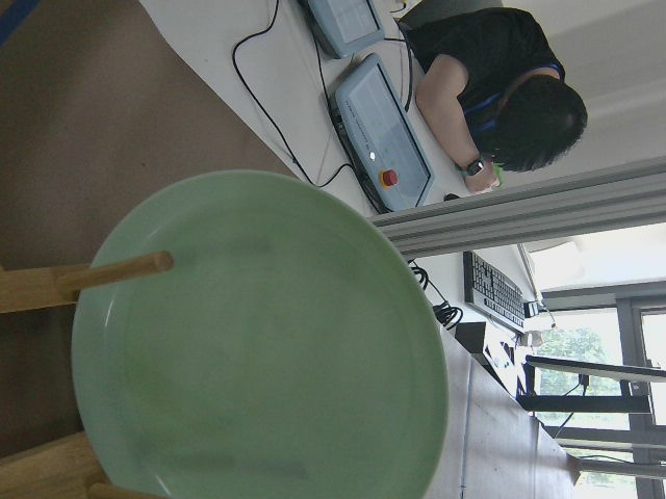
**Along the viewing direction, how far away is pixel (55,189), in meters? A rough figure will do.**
0.32 m.

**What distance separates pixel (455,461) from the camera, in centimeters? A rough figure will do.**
77 cm.

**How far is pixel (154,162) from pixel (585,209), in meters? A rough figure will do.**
0.38 m.

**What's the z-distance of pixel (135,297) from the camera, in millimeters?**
263 mm.

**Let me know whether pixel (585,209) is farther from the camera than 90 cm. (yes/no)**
No.

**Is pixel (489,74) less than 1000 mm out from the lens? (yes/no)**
No.

